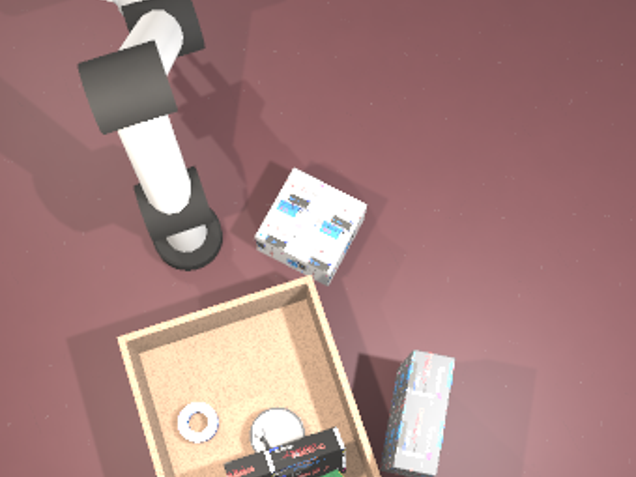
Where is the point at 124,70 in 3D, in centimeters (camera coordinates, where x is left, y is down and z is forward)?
(21.8, -18.9, 100.5)

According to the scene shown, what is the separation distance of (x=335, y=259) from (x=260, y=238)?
0.12 meters

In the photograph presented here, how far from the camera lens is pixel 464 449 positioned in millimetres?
1375

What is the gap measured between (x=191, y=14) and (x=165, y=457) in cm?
63.9

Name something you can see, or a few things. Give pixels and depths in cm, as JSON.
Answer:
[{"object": "box", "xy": [285, 466], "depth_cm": 123.3}]

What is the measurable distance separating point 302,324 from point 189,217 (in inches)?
11.09

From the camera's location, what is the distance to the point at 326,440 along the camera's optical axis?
1256 millimetres

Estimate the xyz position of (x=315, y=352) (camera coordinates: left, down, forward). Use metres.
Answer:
(0.005, 0.182, 1.408)

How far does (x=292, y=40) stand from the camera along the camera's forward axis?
5.123 feet

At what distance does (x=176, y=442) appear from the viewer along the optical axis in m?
1.36

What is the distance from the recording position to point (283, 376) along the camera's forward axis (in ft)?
4.58

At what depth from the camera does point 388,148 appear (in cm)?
151.0

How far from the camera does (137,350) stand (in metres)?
1.38

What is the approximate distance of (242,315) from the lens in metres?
1.38
